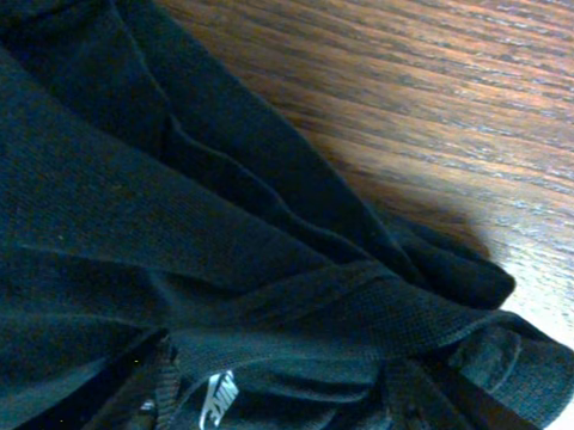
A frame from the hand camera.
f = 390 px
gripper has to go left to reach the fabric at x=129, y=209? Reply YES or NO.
YES
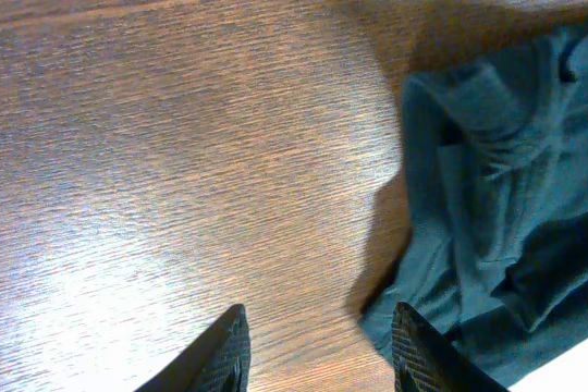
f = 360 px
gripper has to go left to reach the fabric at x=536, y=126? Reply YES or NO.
NO
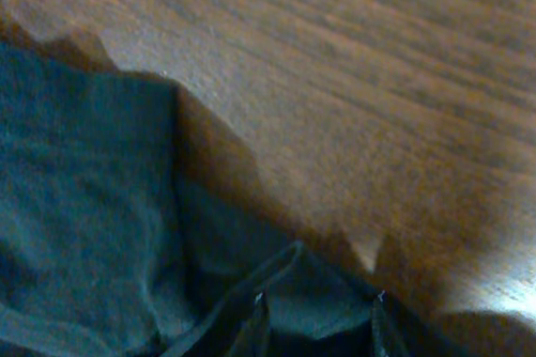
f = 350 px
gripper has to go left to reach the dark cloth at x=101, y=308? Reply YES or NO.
YES
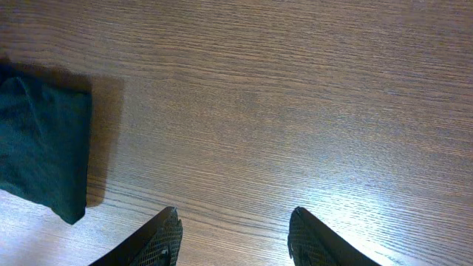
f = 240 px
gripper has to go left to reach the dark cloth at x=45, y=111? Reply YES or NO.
YES
